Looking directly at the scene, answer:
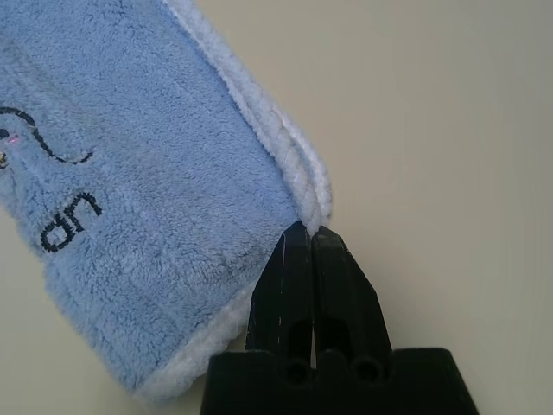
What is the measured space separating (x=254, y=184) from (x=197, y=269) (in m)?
0.036

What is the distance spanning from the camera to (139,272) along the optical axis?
11.1cm

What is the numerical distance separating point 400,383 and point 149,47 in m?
0.138

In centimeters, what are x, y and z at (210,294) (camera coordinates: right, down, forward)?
(-2.0, 2.8, 11.1)

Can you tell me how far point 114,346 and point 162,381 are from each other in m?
0.018

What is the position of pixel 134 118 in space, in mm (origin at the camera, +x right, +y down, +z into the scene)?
(-51, -33, 125)

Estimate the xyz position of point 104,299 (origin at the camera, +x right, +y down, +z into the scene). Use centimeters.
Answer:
(-5.3, 2.9, 10.7)

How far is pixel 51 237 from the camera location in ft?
0.363

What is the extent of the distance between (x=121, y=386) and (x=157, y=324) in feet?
0.065

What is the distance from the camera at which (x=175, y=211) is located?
0.118 m

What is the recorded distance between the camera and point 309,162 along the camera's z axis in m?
0.131

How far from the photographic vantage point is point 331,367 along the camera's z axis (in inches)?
2.50

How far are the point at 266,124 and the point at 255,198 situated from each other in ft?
0.096

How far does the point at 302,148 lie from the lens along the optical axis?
5.20 inches

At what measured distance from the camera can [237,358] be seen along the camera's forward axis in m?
0.064

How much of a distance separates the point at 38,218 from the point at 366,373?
111 millimetres

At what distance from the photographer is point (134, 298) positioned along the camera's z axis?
10.8cm

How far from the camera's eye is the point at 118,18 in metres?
0.133
